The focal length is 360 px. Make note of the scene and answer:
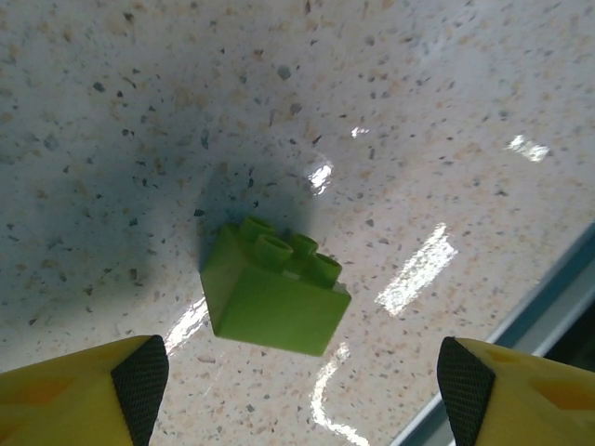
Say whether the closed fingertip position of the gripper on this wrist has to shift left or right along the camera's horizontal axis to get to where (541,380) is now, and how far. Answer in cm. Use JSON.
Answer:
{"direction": "right", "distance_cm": 4.5}

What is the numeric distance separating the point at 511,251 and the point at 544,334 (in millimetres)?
73

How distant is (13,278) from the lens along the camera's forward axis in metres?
0.094

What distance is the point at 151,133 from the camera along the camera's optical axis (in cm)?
9.4

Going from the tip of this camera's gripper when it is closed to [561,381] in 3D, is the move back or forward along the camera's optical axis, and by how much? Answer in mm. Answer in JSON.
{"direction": "back", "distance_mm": 25}

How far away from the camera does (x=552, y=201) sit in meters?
0.156

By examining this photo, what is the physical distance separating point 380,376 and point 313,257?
0.291ft

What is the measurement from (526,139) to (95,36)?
5.83 inches

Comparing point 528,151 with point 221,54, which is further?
point 528,151

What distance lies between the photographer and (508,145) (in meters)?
0.137

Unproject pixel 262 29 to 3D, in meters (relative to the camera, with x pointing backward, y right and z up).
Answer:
(-0.095, -0.009, 0.051)

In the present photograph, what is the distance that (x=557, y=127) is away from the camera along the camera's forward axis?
0.470ft

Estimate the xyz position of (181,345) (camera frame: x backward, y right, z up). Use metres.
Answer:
(-0.117, -0.038, -0.040)

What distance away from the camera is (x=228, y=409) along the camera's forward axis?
0.435ft

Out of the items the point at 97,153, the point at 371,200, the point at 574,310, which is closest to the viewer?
the point at 97,153

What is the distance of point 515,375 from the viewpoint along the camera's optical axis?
6.8 centimetres

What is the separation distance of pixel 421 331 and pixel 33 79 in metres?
0.157

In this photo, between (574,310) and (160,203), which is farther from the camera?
(574,310)

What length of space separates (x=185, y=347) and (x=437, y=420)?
14.7 centimetres

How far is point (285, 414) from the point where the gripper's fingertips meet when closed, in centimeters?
6.6

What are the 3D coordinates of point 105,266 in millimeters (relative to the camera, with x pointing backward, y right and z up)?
(-101, -54, -12)

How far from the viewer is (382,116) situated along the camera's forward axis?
115 mm

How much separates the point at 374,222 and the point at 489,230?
0.186ft

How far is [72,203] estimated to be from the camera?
93mm

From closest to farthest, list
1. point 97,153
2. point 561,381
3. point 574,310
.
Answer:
point 561,381 → point 97,153 → point 574,310

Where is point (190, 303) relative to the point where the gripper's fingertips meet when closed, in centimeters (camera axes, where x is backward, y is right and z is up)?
(-2.1, -3.5, 0.9)

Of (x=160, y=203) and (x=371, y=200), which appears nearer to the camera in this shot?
(x=160, y=203)
